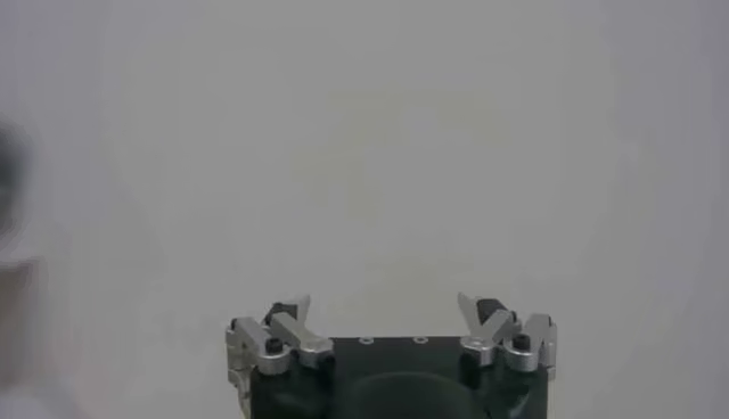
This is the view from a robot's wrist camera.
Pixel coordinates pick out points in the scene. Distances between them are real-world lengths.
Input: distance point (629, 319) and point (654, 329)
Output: I get 1.0 inches.
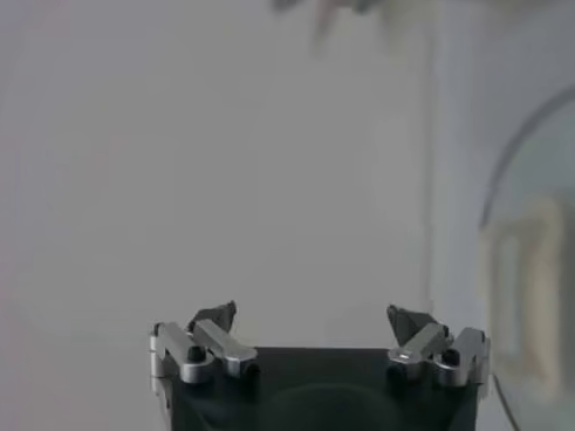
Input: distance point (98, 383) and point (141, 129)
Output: I get 16.4 inches.
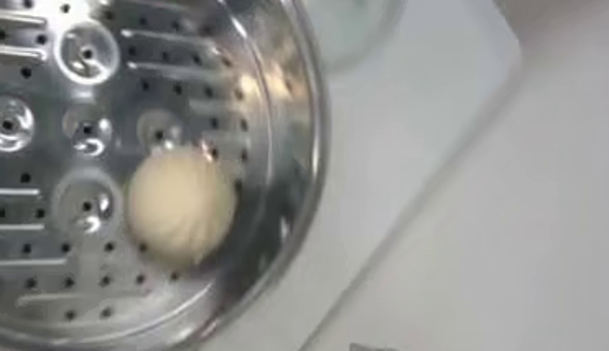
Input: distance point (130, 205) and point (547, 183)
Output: I get 16.1 inches.
